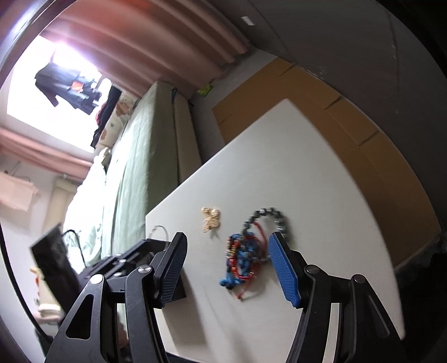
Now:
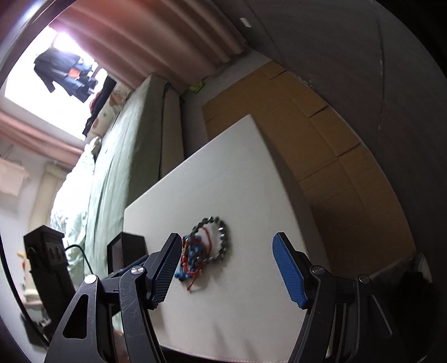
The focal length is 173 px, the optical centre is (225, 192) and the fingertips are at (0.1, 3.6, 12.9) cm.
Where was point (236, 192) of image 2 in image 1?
[287, 179]
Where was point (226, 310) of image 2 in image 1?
[289, 315]
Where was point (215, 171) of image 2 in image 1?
[257, 160]
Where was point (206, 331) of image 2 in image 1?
[262, 344]
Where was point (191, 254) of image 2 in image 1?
[245, 255]
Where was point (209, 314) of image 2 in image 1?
[268, 323]
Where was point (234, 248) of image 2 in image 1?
[296, 241]
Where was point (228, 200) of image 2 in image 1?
[280, 189]
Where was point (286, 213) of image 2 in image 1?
[353, 195]
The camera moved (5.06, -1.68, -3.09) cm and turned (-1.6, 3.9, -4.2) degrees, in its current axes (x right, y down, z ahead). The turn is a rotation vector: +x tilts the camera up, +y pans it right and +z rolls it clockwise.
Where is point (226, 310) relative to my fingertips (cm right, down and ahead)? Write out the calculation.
In image 1: (289, 315)
Lens distortion: too large to triangulate
Estimated depth ~ 18.4 cm
Right of the camera ~ 0.1 cm
Down from the camera ~ 15.2 cm
Offset = (right, down, depth) - fingertips = (0.1, 15.2, 18.4) - (0.1, 3.6, 12.9) = (0.0, 11.6, 5.5) cm
Between the fingers? no
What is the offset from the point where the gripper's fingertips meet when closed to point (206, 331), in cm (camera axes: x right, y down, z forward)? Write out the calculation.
In image 1: (262, 344)
Lens distortion: too large to triangulate
Estimated depth ~ 18.6 cm
Right of the camera ~ -2.7 cm
Down from the camera ~ 19.9 cm
Offset = (right, down, depth) - fingertips = (-2.7, 19.9, 18.6) - (0.1, 3.6, 12.9) = (-2.8, 16.3, 5.7) cm
Between the fingers? no
